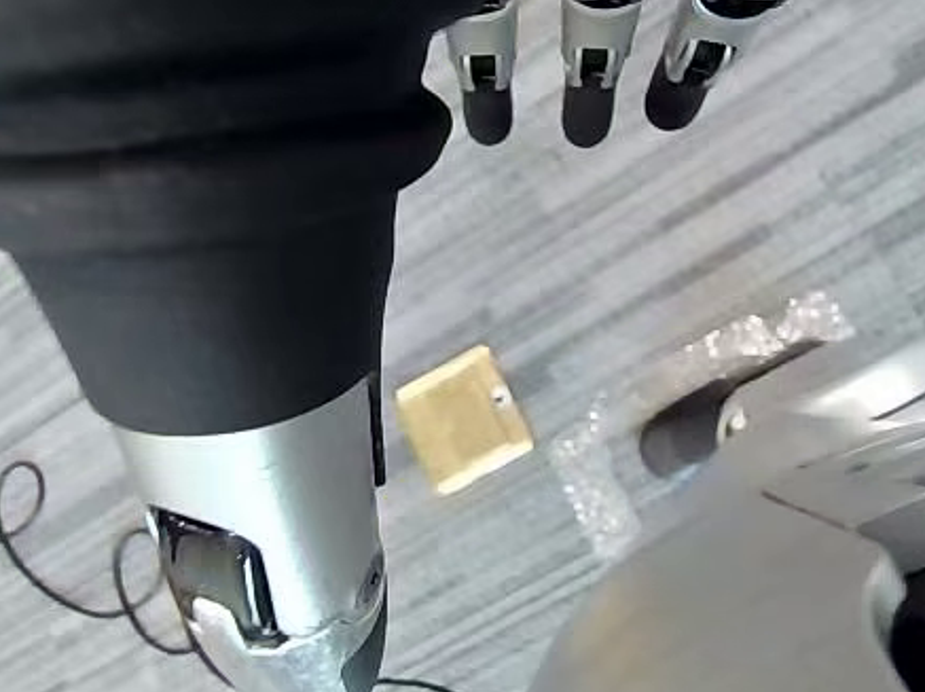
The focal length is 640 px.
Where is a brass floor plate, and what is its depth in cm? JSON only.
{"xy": [460, 420], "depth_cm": 65.5}
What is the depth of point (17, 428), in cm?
80.2
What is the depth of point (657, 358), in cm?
60.2
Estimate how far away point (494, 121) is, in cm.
21.5
